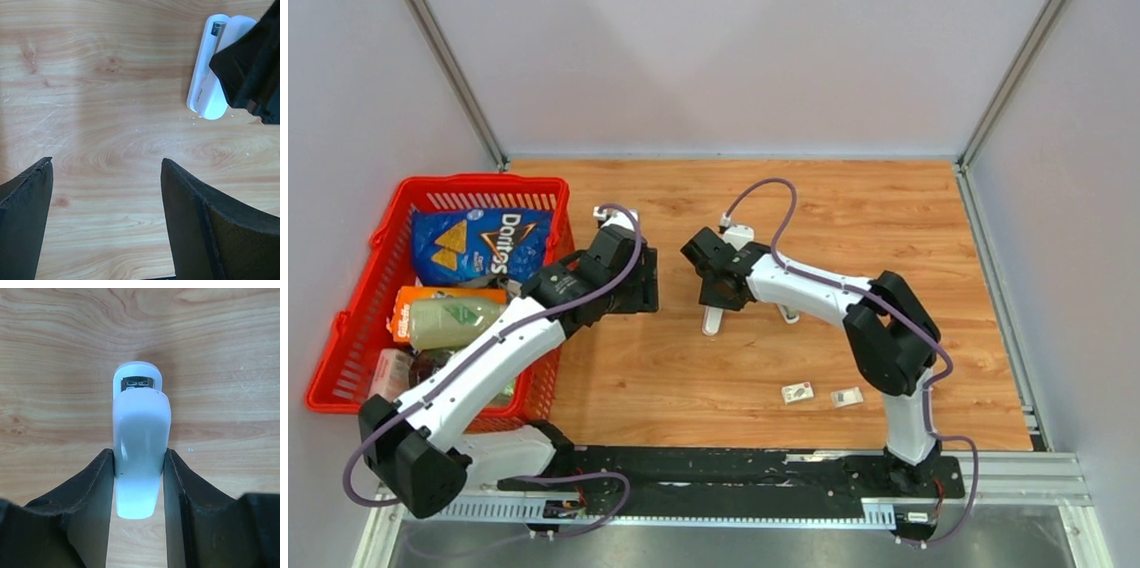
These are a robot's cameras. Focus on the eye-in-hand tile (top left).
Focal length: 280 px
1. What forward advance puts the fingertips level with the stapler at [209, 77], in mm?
About 140 millimeters
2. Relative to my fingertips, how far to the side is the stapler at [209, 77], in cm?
10 centimeters to the right
